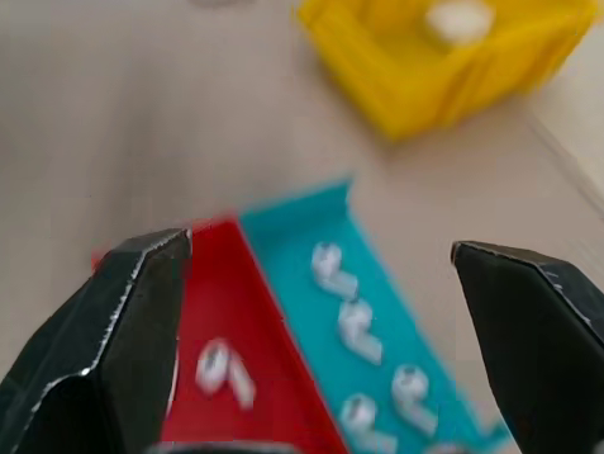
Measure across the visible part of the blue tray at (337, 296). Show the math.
Physical size ≈ 14.0 cm
Edges: (278, 203), (431, 444)
Size in pixels = √((431 − 278)² + (444 − 203)²) = 285 px
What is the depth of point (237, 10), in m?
0.394
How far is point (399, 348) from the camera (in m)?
0.261
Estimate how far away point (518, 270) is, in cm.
7.7
